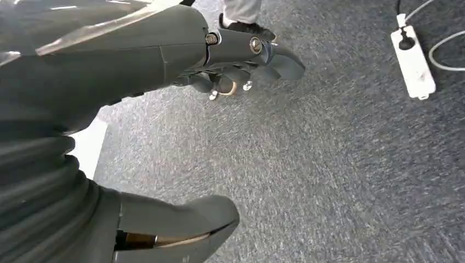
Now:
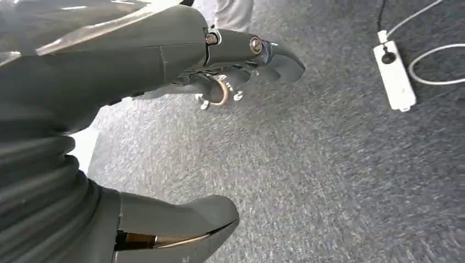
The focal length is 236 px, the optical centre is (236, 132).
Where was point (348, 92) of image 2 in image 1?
[362, 80]
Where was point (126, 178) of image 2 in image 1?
[135, 169]
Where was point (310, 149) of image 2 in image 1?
[322, 139]
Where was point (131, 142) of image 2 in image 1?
[140, 133]
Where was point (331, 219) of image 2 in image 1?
[344, 211]
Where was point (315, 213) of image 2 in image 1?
[327, 204]
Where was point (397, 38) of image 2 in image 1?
[416, 23]
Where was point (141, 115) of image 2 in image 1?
[150, 106]
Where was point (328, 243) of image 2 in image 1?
[341, 234]
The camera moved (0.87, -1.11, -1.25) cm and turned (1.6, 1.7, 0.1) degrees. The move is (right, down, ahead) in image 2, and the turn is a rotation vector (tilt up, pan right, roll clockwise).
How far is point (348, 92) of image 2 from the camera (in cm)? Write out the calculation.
Same point in image 1: (362, 80)
Lens distortion: small
With the camera's turn undone = (362, 80) rotated by (-1.6, -1.7, -0.1) degrees = (352, 87)
Parallax in y = 87 - 92 = -5 px, too small to triangulate
Depth by eye: about 72.2 cm
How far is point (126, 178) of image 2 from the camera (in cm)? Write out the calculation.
Same point in image 1: (135, 169)
Lens distortion: small
With the camera's turn undone = (135, 169) rotated by (-1.6, -1.7, -0.1) degrees = (126, 177)
Parallax in y = 177 - 178 = -1 px, too small to triangulate
Depth by eye: about 127.7 cm
